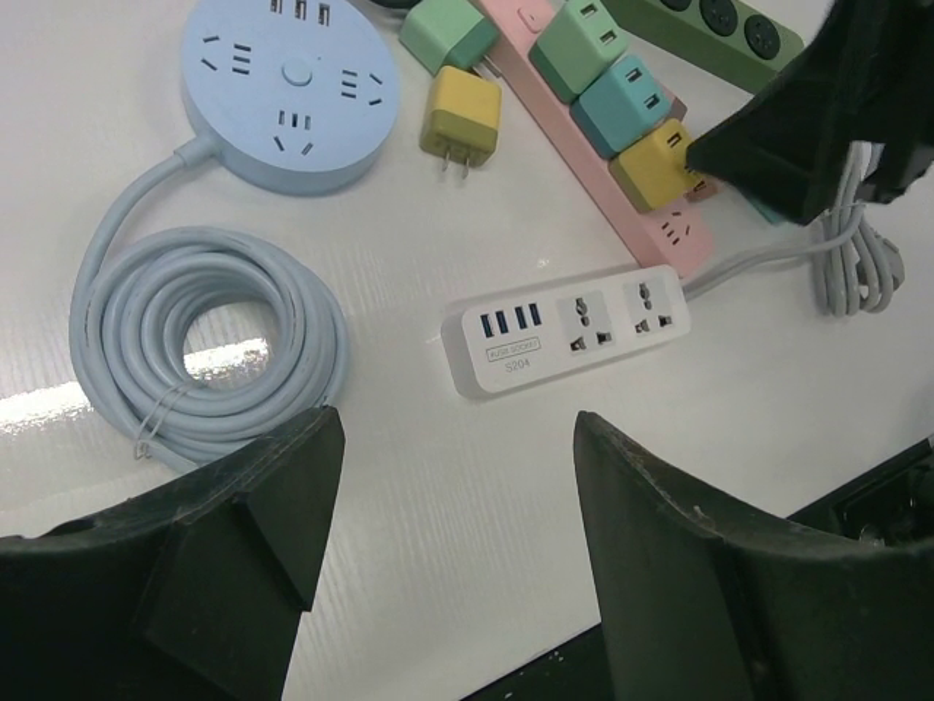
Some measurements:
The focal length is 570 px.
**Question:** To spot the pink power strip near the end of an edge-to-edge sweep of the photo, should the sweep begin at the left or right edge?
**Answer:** Left.

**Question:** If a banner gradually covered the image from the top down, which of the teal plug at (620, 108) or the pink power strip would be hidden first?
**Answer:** The teal plug.

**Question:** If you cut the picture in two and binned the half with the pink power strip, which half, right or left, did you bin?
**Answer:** Right.

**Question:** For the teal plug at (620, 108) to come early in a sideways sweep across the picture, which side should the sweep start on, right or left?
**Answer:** Right.

